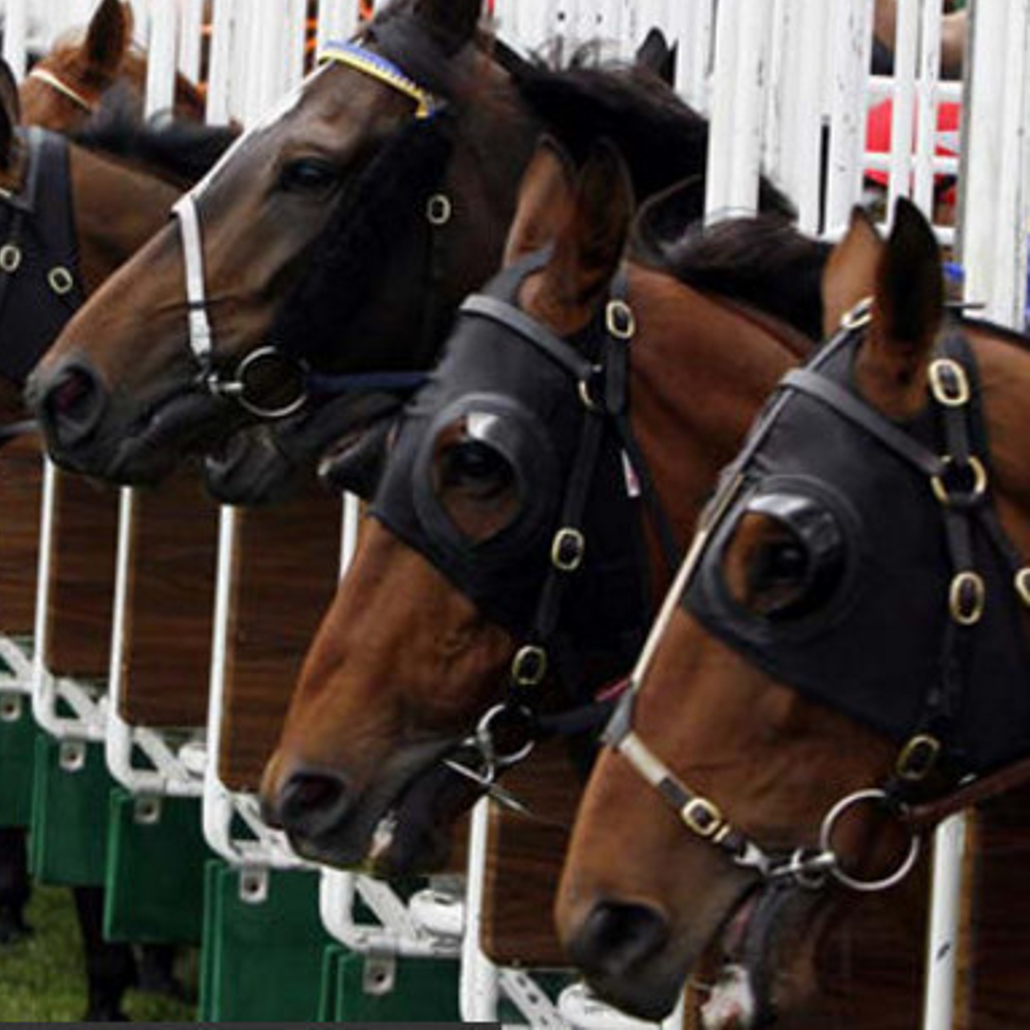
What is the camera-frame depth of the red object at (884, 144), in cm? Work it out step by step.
Edges: (864, 143), (960, 143)
True size across the view: about 14.3 cm
Size in pixels = 960 - 864 = 96 px
Focal length: about 6570 px
Distance = focal length * true size / size in pixels = 6570 * 14.3 / 96 = 978.7 cm
